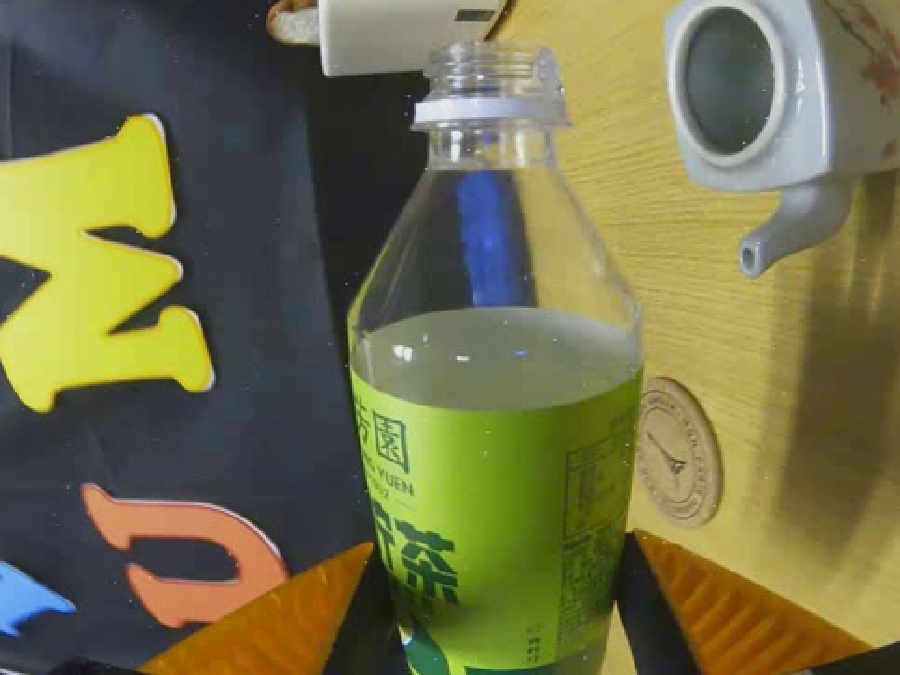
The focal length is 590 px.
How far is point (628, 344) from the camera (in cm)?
10.6
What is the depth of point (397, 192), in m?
0.607
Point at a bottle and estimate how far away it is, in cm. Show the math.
Location: (496, 312)
Edges: (354, 392), (638, 392)
Apparent size = 638 - 354 = 284 px
True size ≈ 5.1 cm
Distance = focal length · true size / apparent size = 590 · 5.1 / 284 = 10.6 cm
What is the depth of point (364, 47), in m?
0.441
